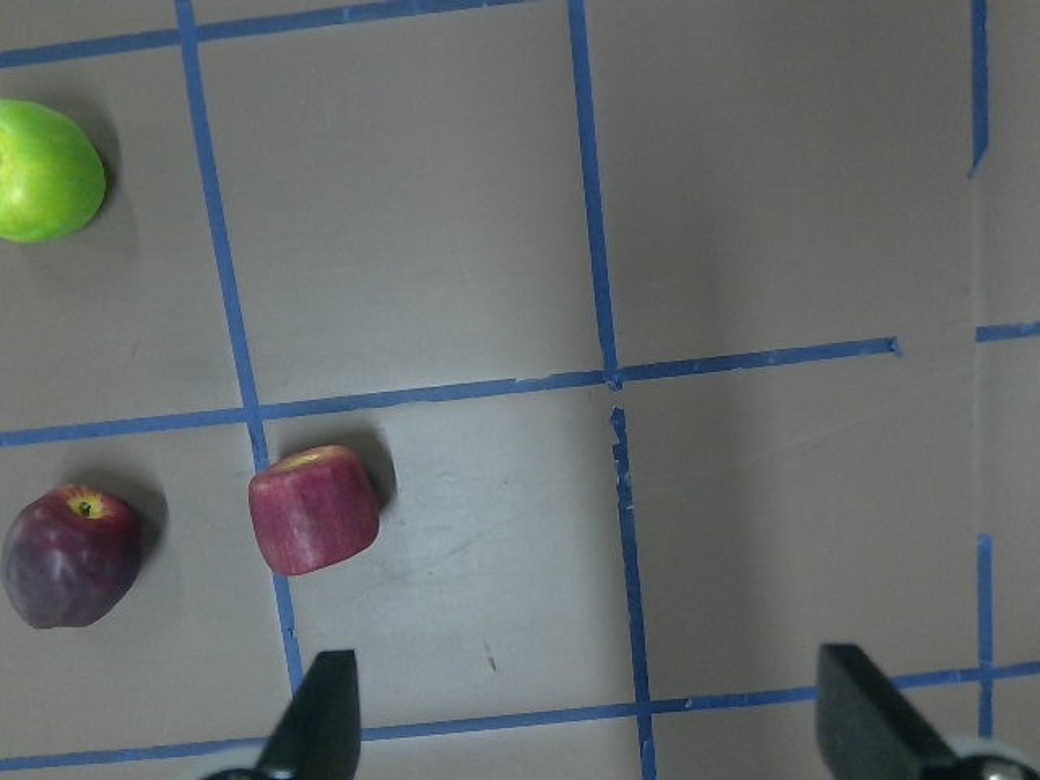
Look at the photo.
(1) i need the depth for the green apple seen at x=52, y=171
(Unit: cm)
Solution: 42.4 centimeters
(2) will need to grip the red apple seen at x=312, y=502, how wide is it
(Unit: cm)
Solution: 7.2 centimeters
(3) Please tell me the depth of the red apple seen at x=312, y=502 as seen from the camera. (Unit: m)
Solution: 0.441 meters
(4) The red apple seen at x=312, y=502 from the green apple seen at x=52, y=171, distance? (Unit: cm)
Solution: 23.8 centimeters
